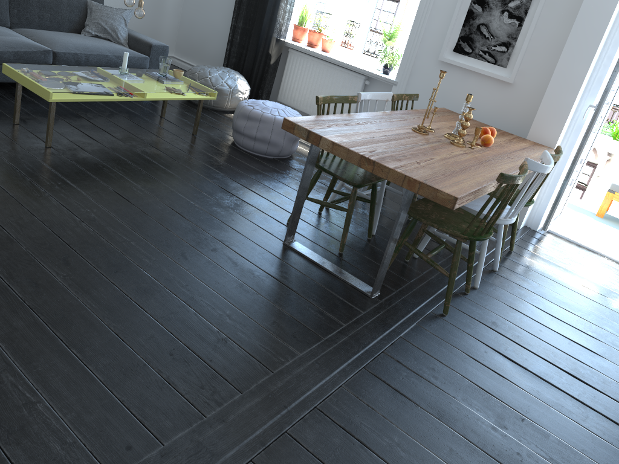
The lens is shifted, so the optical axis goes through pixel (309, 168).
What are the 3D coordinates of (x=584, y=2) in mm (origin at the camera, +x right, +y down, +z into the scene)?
(2006, -1216, 3886)

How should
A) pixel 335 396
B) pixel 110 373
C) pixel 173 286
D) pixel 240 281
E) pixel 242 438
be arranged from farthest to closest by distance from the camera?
pixel 240 281
pixel 173 286
pixel 335 396
pixel 110 373
pixel 242 438

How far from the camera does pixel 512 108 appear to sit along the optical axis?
14.6ft

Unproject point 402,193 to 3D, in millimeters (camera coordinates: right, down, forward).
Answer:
(660, 178, 3785)

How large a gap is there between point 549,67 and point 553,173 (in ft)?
2.80

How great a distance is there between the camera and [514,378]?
7.94 ft

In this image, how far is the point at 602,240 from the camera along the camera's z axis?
15.1 ft

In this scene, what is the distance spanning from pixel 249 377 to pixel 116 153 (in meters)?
2.18

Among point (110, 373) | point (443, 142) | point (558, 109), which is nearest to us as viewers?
point (110, 373)

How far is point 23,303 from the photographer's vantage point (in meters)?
2.04

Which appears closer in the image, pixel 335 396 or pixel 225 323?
pixel 335 396

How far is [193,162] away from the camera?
386cm

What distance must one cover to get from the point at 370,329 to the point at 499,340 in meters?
0.72

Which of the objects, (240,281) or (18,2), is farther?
(18,2)

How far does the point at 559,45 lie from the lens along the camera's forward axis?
4.19m

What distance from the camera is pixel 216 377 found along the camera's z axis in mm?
1945

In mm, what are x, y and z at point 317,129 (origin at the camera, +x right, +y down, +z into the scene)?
(39, -204, 2777)

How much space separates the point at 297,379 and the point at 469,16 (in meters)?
3.60

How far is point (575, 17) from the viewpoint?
411cm

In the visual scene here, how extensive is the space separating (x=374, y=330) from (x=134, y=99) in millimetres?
2328

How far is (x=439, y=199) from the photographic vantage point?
2.36 metres

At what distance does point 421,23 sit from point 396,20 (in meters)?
0.73

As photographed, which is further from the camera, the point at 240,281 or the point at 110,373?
the point at 240,281
